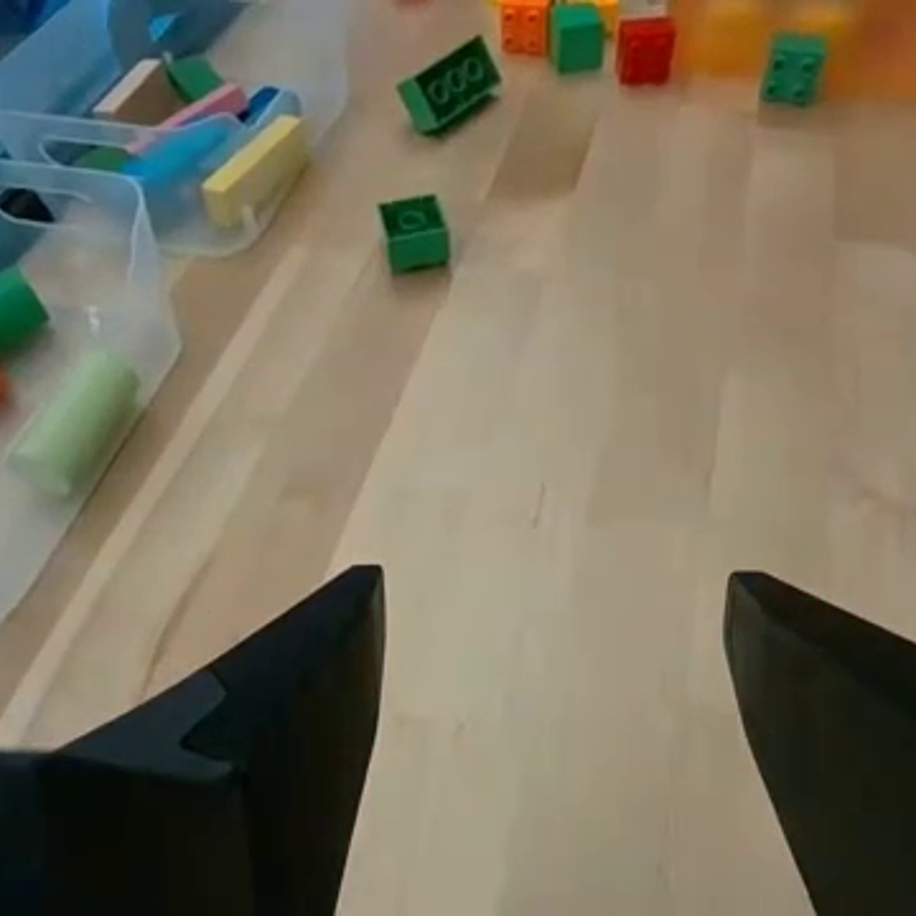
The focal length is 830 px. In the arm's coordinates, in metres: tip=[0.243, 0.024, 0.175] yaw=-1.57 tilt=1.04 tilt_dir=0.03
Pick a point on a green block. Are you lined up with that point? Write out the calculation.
Green block: at (413, 230)
Where the gripper would land, going straight down: (526, 909)
Error right in the picture ≈ -0.042 m
Error up in the picture ≈ 0.306 m
Picture right, in the arm's axes = (cos(yaw), sin(yaw)) = (cos(-1.57), sin(-1.57)) = (0.001, -1.000)
Picture up, in the arm's axes = (-sin(yaw), cos(yaw)) = (1.000, 0.001)
Move = error right × picture right + error up × picture up = -0.042 × (0.001, -1.000) + 0.306 × (1.000, 0.001) = (0.306, 0.042) m
New position = tip + move = (0.243, 0.024) + (0.306, 0.042) = (0.549, 0.066) m
Length of the move = √(0.306² + 0.042²) = 0.309 m
Lined up (within 0.02 m)? 0.309 ≥ 0.02, so no
